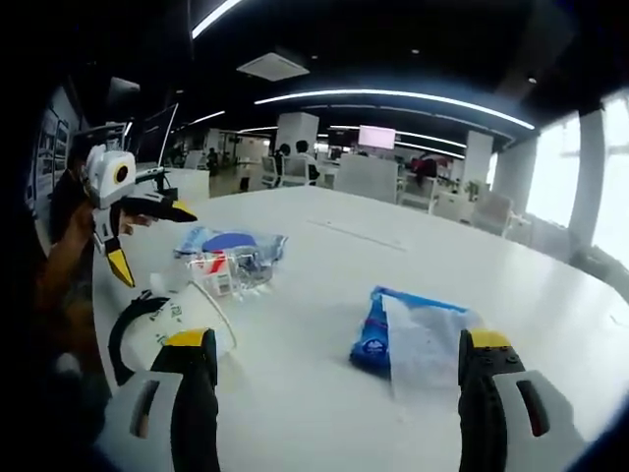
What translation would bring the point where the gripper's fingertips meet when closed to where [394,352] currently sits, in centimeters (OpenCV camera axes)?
(4.6, 5.1, 4.5)

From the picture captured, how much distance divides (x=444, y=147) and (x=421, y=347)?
18.476 ft

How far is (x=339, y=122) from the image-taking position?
4.796 meters

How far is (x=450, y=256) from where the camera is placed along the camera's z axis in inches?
19.38

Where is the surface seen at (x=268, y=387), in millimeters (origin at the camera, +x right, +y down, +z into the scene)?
(-58, 131, 146)

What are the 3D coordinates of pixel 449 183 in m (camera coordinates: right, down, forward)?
(2.864, -1.404, 4.492)

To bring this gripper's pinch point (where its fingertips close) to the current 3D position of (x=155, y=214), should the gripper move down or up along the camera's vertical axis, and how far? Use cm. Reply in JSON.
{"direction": "up", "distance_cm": 9.5}

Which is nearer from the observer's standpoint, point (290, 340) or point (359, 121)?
point (290, 340)

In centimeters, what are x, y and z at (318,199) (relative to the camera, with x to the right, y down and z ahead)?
(-6.5, -18.2, 91.8)

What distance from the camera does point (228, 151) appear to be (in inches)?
178.31

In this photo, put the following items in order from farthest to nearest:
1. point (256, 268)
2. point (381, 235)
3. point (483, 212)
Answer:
1. point (483, 212)
2. point (381, 235)
3. point (256, 268)

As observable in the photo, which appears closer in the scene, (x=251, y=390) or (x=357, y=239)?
(x=251, y=390)

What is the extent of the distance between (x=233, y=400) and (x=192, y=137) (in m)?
5.844

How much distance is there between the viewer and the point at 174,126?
11.558 feet

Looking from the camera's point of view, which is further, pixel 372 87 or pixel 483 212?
pixel 372 87

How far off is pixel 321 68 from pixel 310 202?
3658 mm

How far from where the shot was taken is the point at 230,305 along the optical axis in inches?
9.35

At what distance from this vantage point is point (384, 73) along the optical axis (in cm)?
279.0

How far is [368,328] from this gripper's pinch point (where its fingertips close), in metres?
0.080

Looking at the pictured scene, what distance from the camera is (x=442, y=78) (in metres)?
2.411

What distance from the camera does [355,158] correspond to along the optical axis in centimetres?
157.2

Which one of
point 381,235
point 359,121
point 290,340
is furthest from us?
point 359,121

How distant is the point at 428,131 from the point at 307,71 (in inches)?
129.48

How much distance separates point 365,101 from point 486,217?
12.692 ft

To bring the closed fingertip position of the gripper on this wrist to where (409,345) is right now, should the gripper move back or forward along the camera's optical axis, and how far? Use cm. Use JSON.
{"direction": "forward", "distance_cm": 4.8}

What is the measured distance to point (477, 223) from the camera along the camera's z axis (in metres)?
2.145

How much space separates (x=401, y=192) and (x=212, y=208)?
2.525 metres
